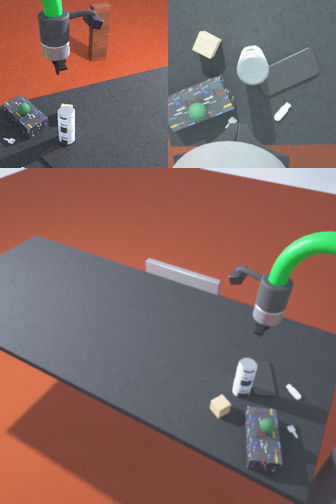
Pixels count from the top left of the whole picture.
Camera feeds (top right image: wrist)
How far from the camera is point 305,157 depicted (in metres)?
1.58

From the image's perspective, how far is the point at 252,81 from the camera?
0.917 ft

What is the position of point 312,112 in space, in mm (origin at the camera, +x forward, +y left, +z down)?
(452, -161, 77)

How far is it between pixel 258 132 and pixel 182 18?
34.6 centimetres

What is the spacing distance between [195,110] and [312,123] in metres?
0.31

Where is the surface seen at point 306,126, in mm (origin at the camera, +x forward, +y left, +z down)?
(466, -151, 117)

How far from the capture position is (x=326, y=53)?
40.0cm

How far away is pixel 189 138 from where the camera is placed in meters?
0.47

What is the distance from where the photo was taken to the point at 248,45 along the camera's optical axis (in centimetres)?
39.2

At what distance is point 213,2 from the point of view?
1.183ft

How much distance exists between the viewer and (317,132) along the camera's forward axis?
473 millimetres

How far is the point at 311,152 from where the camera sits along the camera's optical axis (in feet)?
5.14

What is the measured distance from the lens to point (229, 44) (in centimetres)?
39.1

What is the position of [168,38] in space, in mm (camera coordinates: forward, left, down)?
(384, 193, -106)
